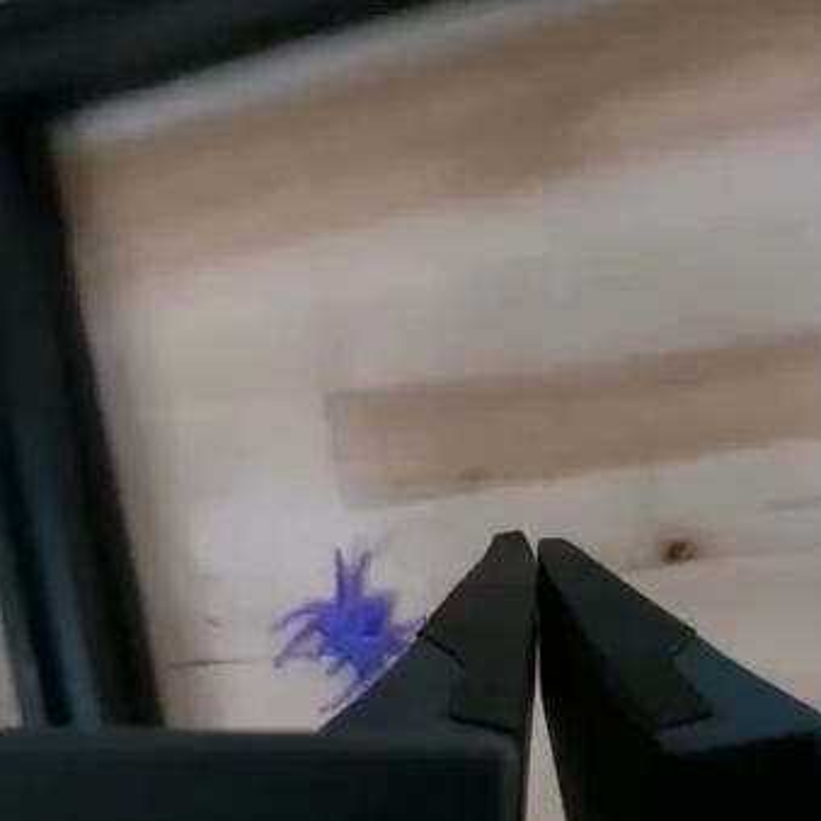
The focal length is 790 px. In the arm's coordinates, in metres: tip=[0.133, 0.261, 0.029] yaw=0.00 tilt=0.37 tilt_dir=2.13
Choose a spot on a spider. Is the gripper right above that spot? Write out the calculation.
Spider: pixel (349, 633)
Going straight down, the gripper lands at: (569, 532)
Error right in the picture ≈ -0.045 m
Error up in the picture ≈ -0.023 m
Picture right, in the arm's axes = (cos(yaw), sin(yaw)) = (cos(0.00), sin(0.00)) = (1.000, 0.000)
Picture up, in the arm's axes = (-sin(yaw), cos(yaw)) = (0.000, 1.000)
Move = error right * picture right + error up * picture up = -0.045 * (1.000, 0.000) + (-0.023) * (0.000, 1.000) = (-0.045, -0.023) m
New position = tip + move = (0.133, 0.261) + (-0.045, -0.023) = (0.088, 0.238) m
Distance to move = sqrt((-0.045)^2 + (-0.023)^2) = 0.051 m
Lined up (within 0.02 m)? 0.051 >= 0.02, so no
